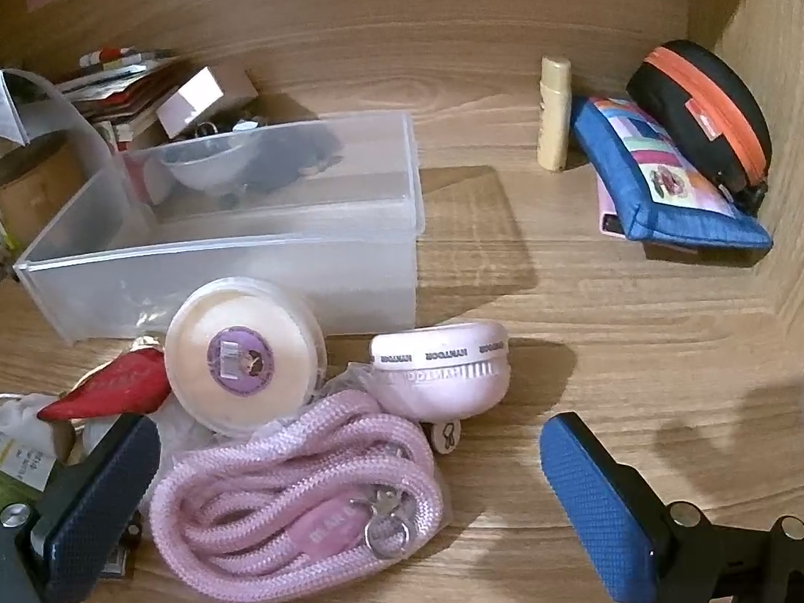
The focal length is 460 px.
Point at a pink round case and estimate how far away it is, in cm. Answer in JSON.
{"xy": [440, 372], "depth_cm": 17.2}
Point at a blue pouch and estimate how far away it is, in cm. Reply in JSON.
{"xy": [664, 185], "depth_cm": 23.3}
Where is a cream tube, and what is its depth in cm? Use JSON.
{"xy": [552, 115], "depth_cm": 33.4}
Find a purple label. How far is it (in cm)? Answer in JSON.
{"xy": [238, 358], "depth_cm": 18.0}
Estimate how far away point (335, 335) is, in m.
0.264
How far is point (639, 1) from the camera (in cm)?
28.2
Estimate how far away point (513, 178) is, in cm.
36.9
